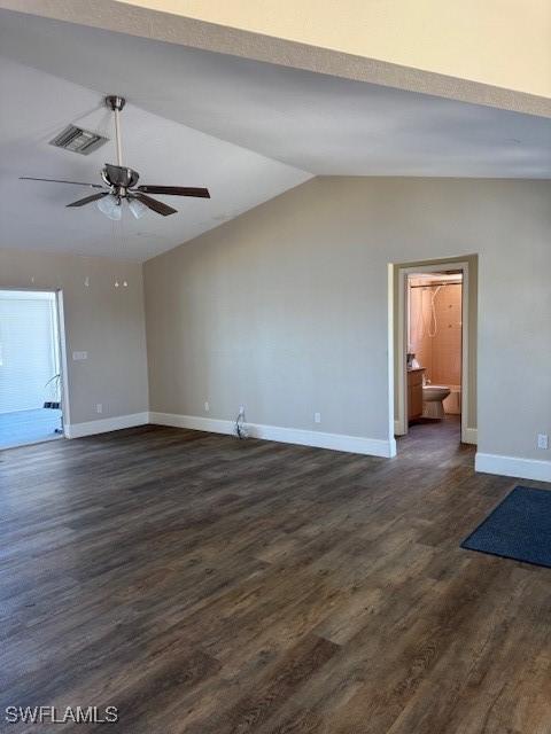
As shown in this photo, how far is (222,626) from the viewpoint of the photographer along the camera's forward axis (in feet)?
8.04

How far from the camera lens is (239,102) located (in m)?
3.06

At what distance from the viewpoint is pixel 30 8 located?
141 cm

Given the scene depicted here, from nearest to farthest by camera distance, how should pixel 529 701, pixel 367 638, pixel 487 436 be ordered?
pixel 529 701, pixel 367 638, pixel 487 436

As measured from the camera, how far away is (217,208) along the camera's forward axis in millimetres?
6113

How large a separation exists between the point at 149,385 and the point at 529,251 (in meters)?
5.82

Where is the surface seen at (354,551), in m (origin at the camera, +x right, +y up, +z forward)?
(0.52, -1.21, 3.23)

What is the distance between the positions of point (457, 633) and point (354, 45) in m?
2.54

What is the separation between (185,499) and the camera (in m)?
4.34

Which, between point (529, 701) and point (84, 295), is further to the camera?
point (84, 295)

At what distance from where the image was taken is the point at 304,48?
1664 millimetres

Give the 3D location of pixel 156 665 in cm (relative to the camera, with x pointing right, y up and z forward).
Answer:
(-52, -132, 217)

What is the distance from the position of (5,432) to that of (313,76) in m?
7.17

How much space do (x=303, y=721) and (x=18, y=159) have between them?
15.1 feet

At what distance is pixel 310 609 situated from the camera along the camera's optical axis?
8.44 ft

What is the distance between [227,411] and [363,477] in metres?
2.69

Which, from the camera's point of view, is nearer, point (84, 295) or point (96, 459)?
point (96, 459)

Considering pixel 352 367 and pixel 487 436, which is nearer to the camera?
pixel 487 436

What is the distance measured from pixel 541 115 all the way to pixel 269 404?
188 inches

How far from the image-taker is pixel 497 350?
461 cm

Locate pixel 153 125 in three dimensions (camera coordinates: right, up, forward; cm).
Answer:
(-100, 198, 403)

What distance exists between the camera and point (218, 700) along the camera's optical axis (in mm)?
1946

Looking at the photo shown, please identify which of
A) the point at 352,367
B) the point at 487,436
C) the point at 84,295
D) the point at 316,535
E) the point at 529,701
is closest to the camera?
the point at 529,701
